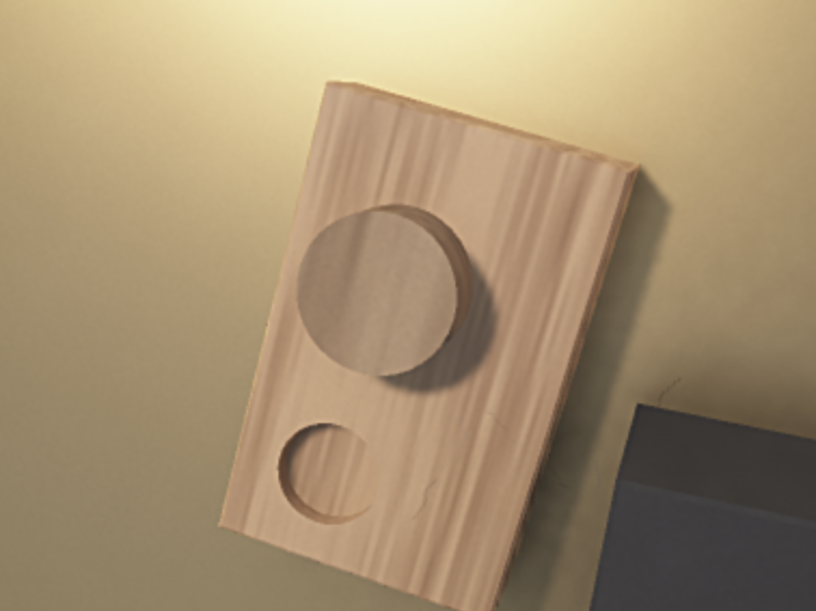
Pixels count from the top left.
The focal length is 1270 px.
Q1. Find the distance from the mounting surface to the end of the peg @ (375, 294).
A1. ~1.1 cm

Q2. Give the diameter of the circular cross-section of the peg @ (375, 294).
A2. ~2.0 cm

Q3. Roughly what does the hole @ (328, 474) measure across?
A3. ~1.4 cm

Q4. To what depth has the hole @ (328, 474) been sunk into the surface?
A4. ~0.4 cm

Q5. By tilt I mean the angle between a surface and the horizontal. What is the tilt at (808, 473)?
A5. ~90 deg

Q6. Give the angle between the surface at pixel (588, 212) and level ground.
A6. ~0 deg

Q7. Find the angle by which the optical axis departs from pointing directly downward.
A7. ~16 deg

